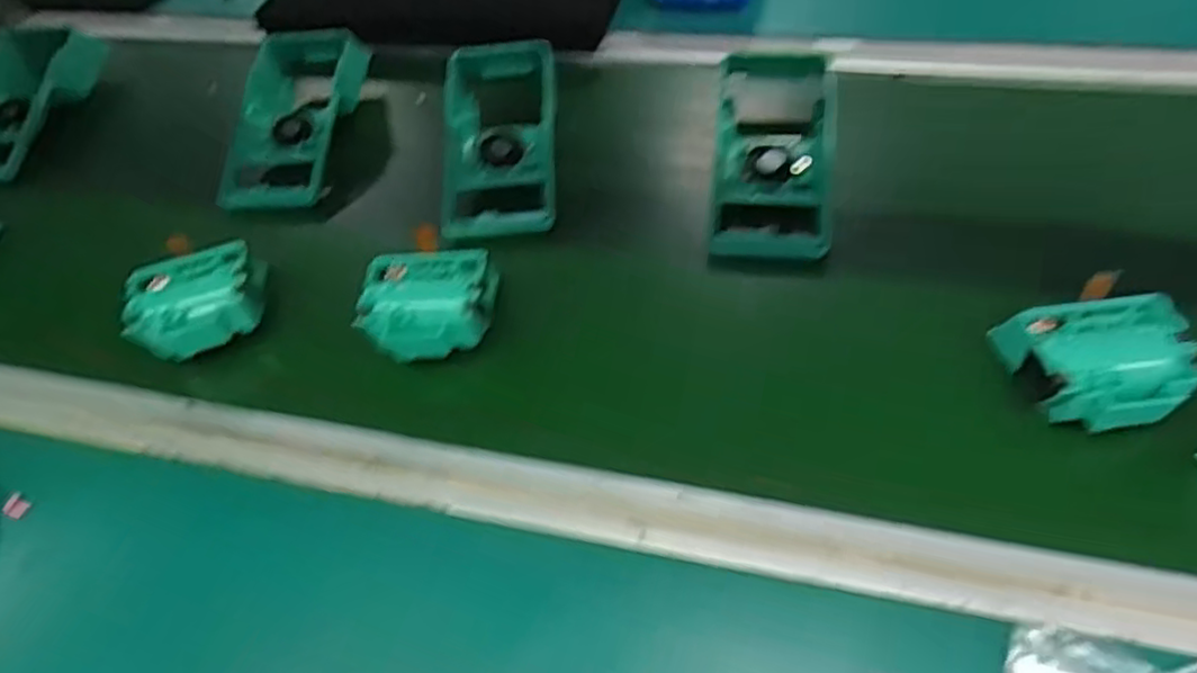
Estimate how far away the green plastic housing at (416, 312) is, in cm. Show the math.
Opposite edges: (355, 306), (494, 306)
True span ≈ 8.7 cm
Span in the image = 494 − 355 = 139 px
Focal length ≈ 750 px
Depth = focal length × true span / span in the image = 750 × 8.7 / 139 = 46.9 cm
